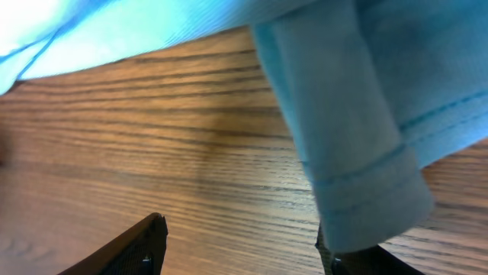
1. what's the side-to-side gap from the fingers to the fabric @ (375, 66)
3.8 cm to the right to line up with the fabric @ (375, 66).
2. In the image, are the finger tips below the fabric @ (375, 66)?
Yes.
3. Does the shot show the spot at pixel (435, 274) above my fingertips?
No.
